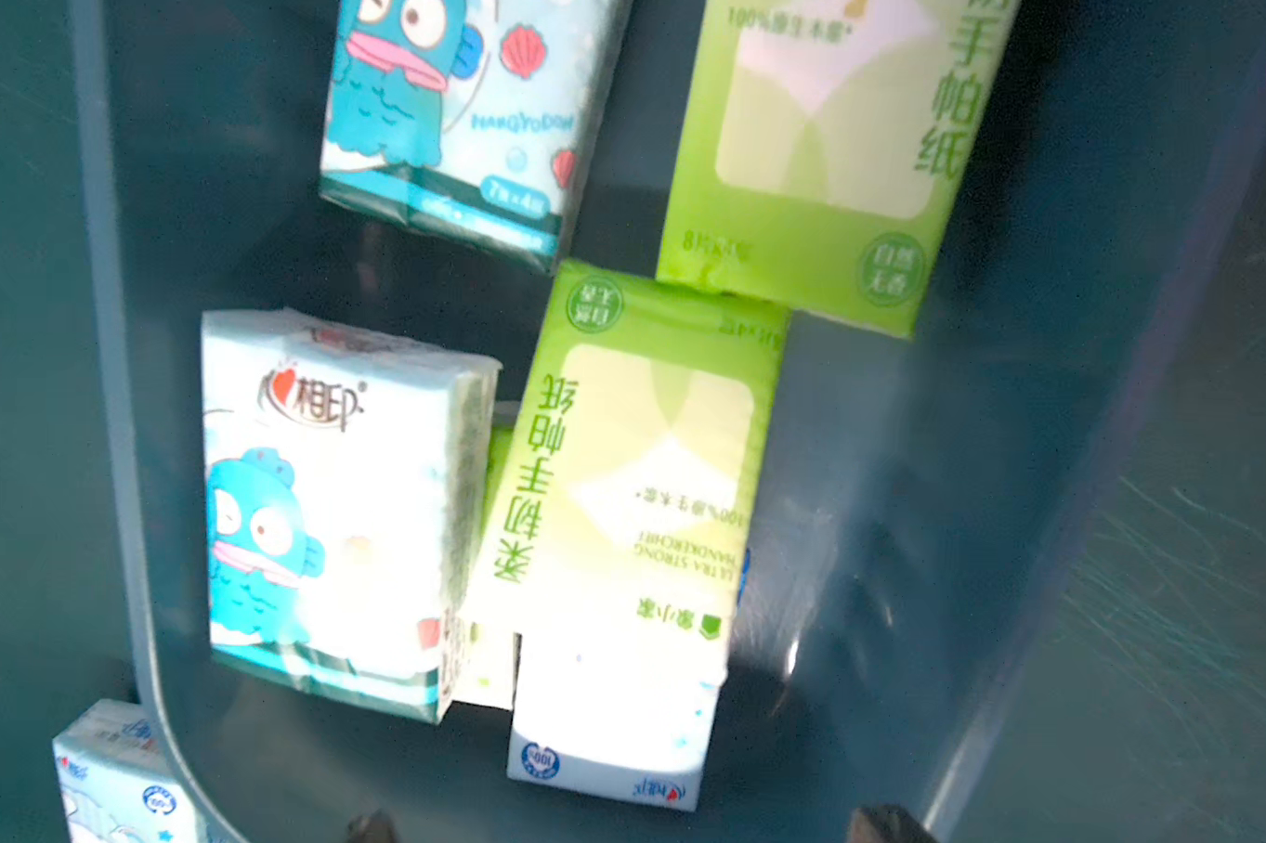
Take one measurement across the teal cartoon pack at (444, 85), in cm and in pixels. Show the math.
Physical size ~ 5.4 cm
Endpoints: (334, 57), (596, 125)
Size in pixels = sqrt((596 - 334)**2 + (125 - 57)**2) = 271 px
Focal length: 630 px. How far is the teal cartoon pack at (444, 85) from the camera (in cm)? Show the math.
Distance = focal length * physical size / size in pixels = 630 * 5.4 / 271 = 12.6 cm
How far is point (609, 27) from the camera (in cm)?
12.2
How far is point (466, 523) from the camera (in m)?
0.126
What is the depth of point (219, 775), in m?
0.141
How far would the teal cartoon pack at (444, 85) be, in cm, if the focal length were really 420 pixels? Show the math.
Distance = focal length * physical size / size in pixels = 420 * 5.4 / 271 = 8.4 cm
